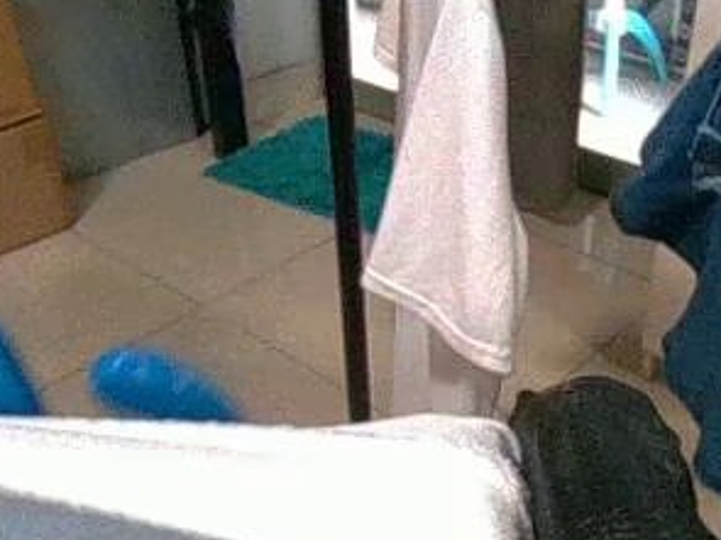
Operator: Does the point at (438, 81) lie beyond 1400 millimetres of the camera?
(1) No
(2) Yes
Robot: (1) No
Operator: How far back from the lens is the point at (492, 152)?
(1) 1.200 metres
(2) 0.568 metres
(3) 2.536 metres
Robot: (2) 0.568 metres
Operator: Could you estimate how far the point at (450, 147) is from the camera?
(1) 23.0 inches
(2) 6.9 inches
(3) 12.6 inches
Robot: (1) 23.0 inches
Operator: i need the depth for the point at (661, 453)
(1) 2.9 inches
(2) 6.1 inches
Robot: (1) 2.9 inches
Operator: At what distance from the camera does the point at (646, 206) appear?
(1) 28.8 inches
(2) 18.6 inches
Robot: (1) 28.8 inches
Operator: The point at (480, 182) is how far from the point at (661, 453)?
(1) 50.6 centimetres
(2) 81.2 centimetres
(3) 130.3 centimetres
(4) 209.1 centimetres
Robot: (1) 50.6 centimetres
